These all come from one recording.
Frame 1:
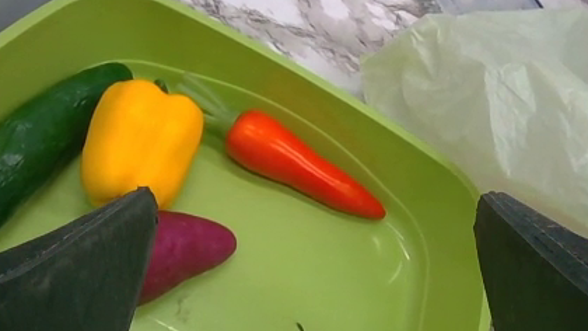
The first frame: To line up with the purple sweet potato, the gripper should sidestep left.
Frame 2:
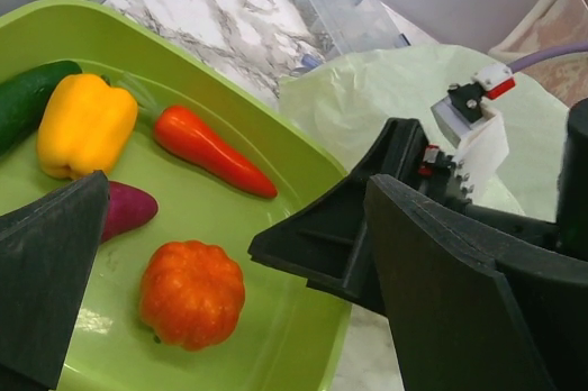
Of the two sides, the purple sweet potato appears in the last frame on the left.
